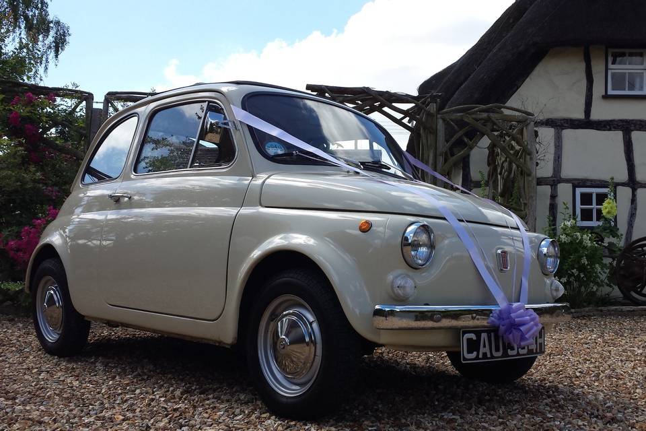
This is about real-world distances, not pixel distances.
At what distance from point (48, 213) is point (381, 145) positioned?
4.69 metres

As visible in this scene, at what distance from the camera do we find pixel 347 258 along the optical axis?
309 centimetres

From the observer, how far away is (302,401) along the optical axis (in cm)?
317

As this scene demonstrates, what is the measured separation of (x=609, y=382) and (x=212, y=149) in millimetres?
3082

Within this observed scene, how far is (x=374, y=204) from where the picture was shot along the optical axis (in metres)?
3.21

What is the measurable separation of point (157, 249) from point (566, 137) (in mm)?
9225

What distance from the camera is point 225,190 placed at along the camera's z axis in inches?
150

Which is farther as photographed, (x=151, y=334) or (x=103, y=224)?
(x=151, y=334)

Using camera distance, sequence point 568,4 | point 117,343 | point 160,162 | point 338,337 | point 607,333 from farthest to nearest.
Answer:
point 568,4 > point 607,333 > point 117,343 > point 160,162 > point 338,337

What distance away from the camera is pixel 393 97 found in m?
9.48

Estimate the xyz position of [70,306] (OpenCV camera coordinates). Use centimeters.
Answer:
(-183, 66, 489)

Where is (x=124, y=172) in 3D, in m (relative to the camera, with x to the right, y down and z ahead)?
(-1.38, -0.30, 4.69)

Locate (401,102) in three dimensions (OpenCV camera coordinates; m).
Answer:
(1.11, -1.59, 9.57)

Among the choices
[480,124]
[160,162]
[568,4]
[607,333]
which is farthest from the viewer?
[568,4]

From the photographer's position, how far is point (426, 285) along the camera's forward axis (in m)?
3.09

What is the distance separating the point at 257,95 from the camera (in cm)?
410

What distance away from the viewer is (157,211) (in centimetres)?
413

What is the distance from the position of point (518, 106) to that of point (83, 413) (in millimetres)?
9834

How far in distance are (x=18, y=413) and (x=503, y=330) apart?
99.6 inches

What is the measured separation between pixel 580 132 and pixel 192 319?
956cm

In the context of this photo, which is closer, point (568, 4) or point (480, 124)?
point (480, 124)

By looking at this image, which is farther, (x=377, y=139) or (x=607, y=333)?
(x=607, y=333)

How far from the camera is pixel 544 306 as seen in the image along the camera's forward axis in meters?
3.52
